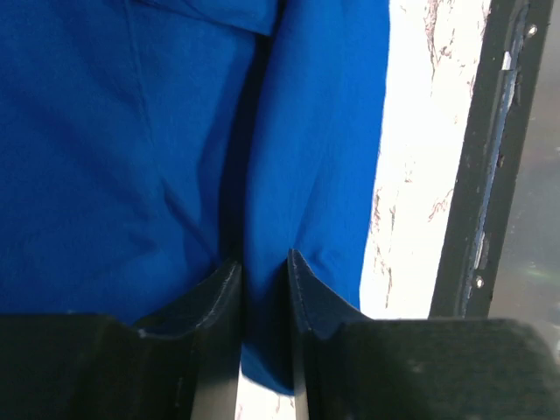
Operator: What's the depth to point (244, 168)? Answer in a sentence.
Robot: It's about 5.5 inches away.
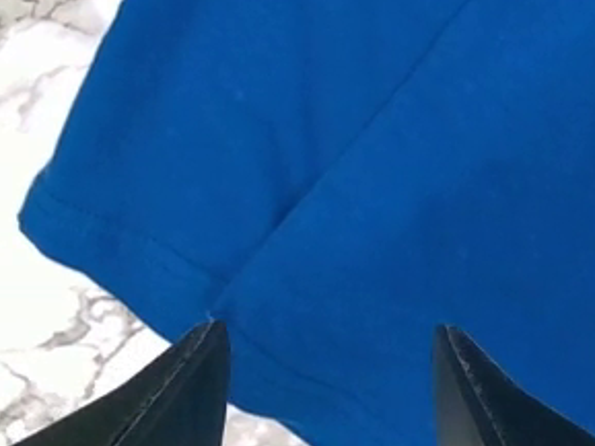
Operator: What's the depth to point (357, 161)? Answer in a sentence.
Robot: It's about 9.8 inches away.
